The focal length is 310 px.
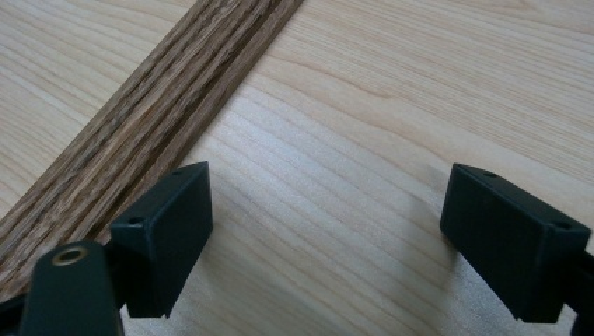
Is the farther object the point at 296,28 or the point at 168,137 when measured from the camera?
the point at 296,28

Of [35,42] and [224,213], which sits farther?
[35,42]

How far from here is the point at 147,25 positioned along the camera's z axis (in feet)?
0.493

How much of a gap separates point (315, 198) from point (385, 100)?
0.175 ft

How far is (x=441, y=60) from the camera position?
0.137 m

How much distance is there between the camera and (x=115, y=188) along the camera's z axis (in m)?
0.105

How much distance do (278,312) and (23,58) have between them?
161mm

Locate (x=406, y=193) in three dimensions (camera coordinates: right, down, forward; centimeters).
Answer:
(3.9, 0.9, 10.7)

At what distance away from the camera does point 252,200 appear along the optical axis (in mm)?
106

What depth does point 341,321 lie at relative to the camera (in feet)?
0.288

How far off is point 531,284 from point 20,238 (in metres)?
0.140

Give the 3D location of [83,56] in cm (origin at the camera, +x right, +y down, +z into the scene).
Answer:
(-9.9, -5.2, 14.0)

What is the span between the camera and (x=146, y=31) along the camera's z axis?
0.148 metres

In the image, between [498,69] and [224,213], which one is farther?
[498,69]

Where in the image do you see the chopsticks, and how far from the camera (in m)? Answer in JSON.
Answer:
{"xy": [147, 126], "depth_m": 0.115}

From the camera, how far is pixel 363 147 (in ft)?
0.380

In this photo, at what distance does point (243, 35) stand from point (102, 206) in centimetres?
9.2

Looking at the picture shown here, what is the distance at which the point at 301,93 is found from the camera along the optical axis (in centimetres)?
12.9
